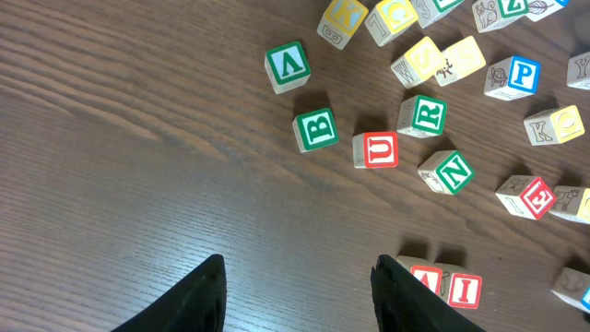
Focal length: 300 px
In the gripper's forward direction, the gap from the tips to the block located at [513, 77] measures 21.1 centimeters.
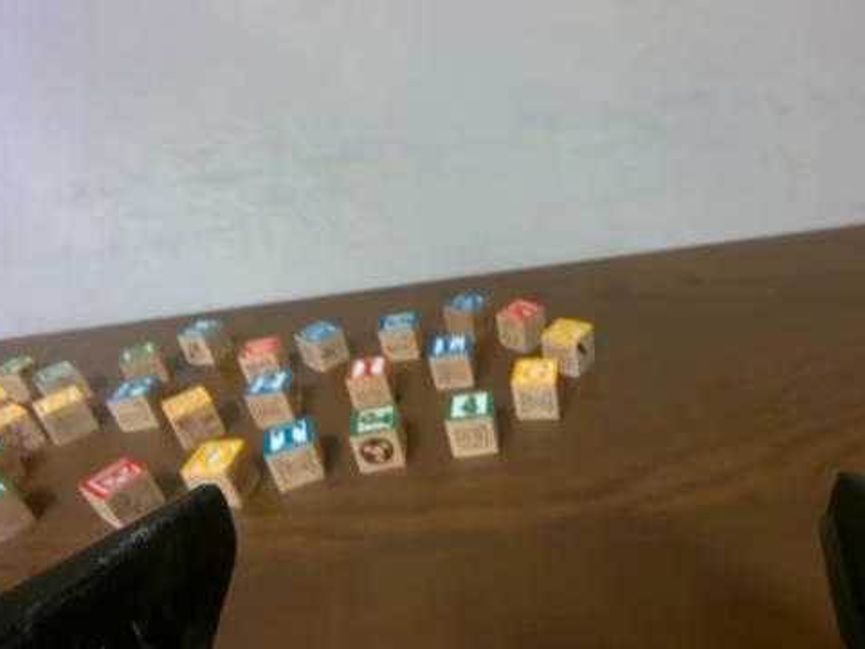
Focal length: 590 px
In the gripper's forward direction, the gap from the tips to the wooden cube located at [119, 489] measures 20.1 centimeters.
